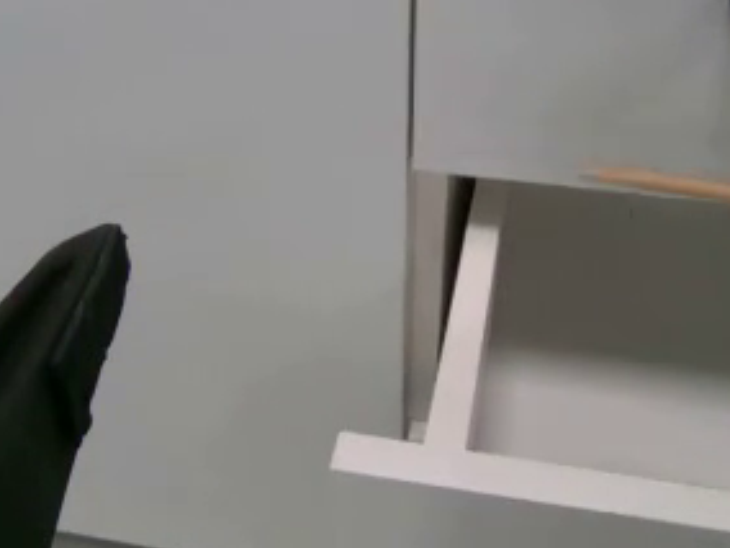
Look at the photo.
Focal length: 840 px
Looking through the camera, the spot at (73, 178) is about 46.7 centimeters away.
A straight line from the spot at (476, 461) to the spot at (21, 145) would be 30.9 centimeters long.
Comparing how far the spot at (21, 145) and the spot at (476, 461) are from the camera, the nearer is the spot at (476, 461).
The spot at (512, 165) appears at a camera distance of 40.9 centimeters.
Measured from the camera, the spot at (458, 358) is 38.0 centimeters away.
